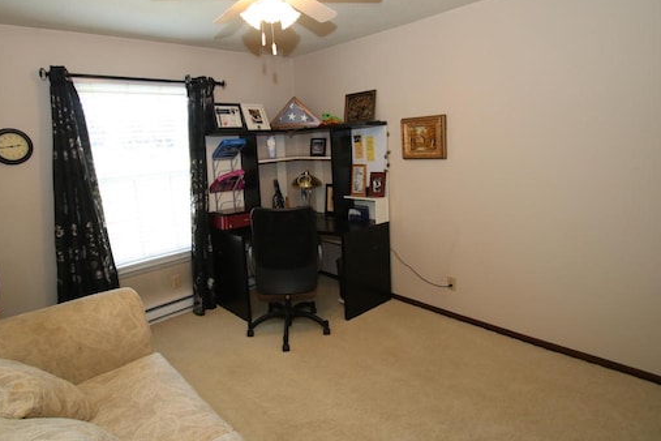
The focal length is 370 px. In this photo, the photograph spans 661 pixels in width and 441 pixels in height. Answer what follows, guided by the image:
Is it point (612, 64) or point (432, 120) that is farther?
point (432, 120)

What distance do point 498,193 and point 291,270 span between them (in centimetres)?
158

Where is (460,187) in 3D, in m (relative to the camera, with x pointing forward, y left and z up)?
(2.90, -0.98, 0.26)

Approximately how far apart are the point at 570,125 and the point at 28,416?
2.91 metres

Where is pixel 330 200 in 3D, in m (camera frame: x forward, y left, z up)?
(3.84, 0.01, 0.22)

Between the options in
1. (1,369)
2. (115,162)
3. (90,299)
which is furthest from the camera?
(115,162)

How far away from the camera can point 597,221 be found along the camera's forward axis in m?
2.35

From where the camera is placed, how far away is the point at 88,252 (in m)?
2.66

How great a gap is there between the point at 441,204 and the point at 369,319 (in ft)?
3.64

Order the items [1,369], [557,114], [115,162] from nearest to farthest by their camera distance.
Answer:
[1,369], [557,114], [115,162]

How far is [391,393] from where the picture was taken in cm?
228

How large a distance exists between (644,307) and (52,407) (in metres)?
2.91

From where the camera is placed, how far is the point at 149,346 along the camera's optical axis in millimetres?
1922

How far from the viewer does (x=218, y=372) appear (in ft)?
8.25

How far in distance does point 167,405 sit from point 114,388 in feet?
1.12

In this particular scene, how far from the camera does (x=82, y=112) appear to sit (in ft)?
8.37

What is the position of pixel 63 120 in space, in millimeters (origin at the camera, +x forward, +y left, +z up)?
(2468, 1887, 704)

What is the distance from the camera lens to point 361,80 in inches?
133

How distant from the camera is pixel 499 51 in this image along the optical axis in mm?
2519

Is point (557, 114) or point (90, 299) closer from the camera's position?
point (90, 299)

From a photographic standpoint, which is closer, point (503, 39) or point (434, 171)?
point (503, 39)

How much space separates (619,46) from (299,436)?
2708 mm

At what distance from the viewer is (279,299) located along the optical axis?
2.85 m
